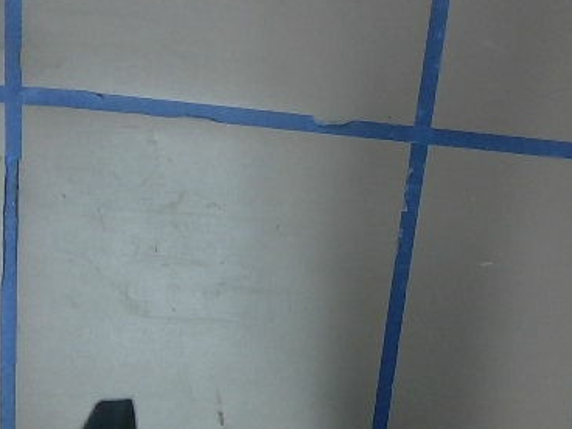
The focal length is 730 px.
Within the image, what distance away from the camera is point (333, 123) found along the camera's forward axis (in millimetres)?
429

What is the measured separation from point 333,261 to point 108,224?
0.139 metres

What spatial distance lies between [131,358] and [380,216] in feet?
0.592

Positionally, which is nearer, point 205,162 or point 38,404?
point 205,162

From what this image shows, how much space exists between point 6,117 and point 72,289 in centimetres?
11.0

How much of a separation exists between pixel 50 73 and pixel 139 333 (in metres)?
0.165

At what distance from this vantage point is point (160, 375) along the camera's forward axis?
0.463 metres

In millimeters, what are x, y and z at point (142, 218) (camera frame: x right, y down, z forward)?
(-87, 2, 443)

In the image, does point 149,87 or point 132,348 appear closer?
point 149,87

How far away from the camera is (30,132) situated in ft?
1.425

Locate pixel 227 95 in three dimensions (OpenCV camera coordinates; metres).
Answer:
(-0.034, -0.069, 0.427)

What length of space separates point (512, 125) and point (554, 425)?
19.6cm

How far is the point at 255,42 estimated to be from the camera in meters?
0.421

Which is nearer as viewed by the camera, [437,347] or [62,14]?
[62,14]

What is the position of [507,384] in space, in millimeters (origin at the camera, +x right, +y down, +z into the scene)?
(141, 109, 458)

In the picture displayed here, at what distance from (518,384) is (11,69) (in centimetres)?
36.4

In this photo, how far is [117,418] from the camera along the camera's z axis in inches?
5.24

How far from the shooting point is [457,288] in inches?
17.57

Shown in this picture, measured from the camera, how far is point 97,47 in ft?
1.391

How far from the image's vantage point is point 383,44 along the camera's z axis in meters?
0.419

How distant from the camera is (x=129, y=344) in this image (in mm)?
459
